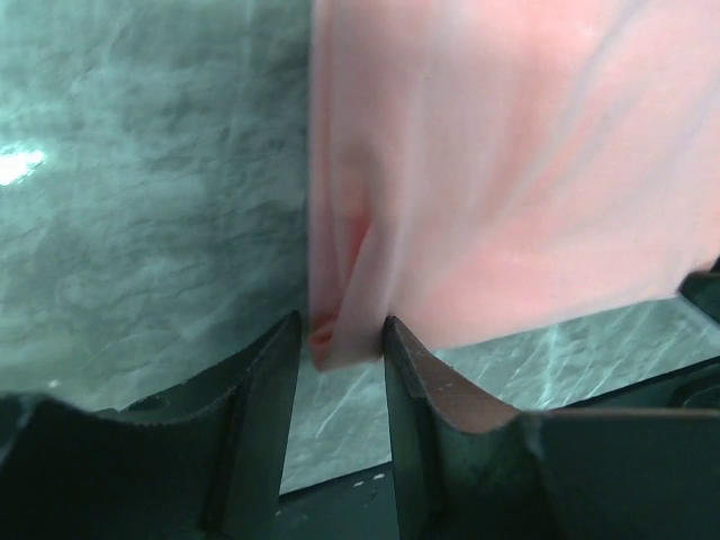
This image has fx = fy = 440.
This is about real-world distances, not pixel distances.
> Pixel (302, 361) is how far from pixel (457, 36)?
approx. 11.7 cm
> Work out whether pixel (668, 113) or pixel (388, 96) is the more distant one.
pixel (668, 113)
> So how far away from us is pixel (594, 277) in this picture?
approx. 19.4 cm
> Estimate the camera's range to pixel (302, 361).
approx. 16.3 cm
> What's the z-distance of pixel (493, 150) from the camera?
approx. 14.4 cm
